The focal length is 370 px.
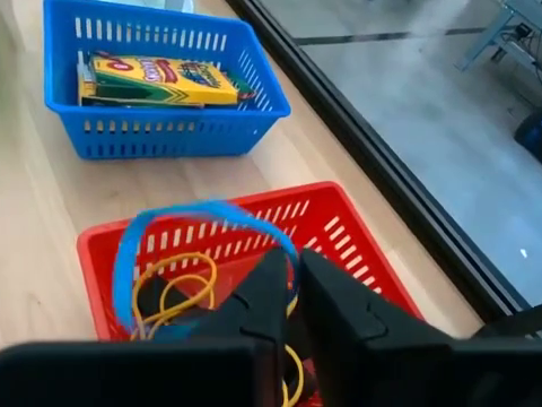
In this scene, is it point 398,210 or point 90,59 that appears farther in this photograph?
point 398,210

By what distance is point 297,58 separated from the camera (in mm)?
385

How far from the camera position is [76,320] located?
0.191 m

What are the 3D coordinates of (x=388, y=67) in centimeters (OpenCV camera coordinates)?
(74.8, -86.4, 233.6)

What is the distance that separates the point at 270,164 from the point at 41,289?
184mm

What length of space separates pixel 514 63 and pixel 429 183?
1.876 meters

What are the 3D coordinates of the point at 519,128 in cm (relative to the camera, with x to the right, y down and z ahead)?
(159.4, -48.1, 237.2)

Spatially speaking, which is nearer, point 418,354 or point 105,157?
point 418,354

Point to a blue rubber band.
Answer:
(199,214)

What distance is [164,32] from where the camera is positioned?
290 mm

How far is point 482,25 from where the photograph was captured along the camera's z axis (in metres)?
3.418

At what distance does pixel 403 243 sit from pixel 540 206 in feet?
7.016

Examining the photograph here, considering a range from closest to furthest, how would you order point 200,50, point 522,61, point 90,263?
point 90,263, point 200,50, point 522,61

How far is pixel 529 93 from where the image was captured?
2765mm

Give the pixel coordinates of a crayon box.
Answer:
(160,79)

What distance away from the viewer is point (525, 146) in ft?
7.610

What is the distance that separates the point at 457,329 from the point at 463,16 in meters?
3.992

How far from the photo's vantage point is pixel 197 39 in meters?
0.302

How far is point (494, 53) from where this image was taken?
2.971 meters
